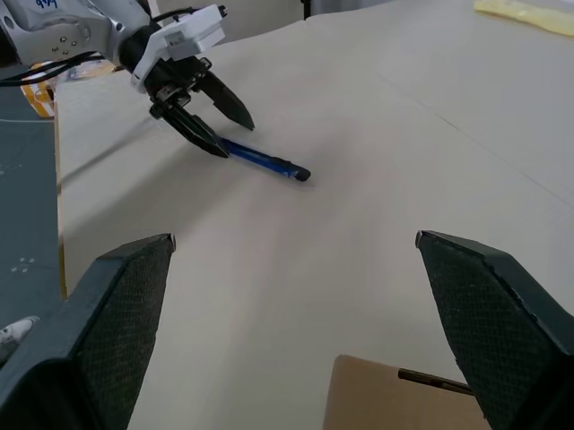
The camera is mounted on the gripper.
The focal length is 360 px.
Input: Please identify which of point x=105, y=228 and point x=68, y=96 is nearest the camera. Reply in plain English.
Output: From the camera's viewpoint, the closer of point x=105, y=228 and point x=68, y=96 is point x=105, y=228.
